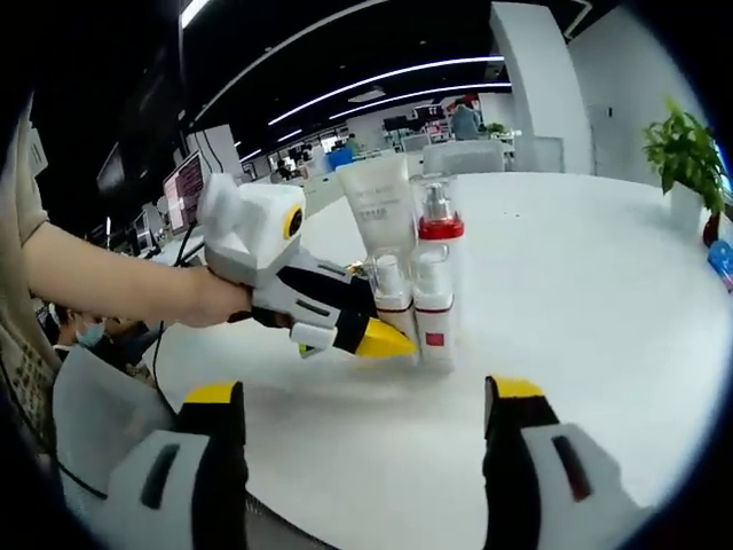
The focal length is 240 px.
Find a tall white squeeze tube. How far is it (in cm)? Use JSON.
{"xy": [375, 183], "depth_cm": 18.6}
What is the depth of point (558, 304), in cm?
21.9
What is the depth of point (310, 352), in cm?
27.5
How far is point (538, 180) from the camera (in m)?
0.665
